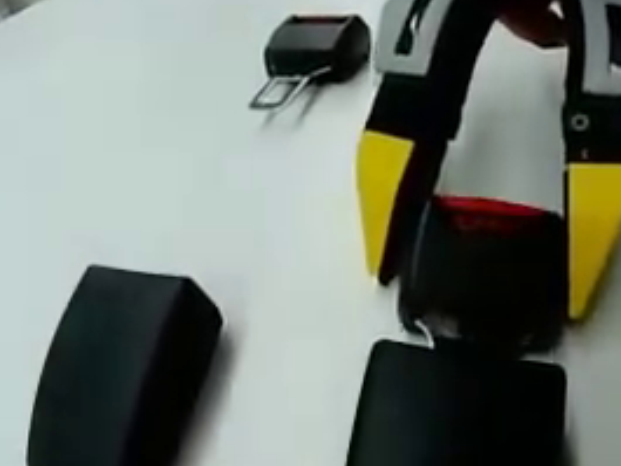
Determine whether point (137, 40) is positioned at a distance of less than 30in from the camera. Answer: yes
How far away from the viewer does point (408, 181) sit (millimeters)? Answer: 159mm
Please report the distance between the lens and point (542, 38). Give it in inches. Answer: 7.4in
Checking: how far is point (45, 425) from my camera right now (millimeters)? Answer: 128mm
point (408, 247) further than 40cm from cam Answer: no
